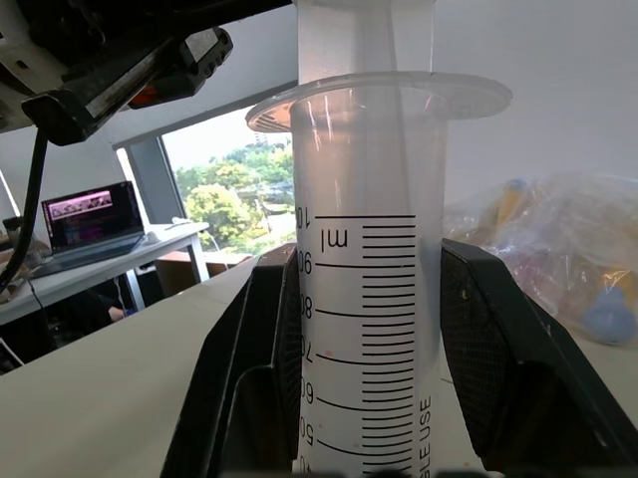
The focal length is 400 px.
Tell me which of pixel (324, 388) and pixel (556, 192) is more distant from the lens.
pixel (556, 192)
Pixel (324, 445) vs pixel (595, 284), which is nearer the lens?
pixel (324, 445)
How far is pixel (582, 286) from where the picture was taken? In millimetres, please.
316 mm
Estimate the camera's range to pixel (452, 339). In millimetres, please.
81 mm
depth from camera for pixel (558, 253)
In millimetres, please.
354 mm
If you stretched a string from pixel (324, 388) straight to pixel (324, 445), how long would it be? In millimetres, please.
14 mm
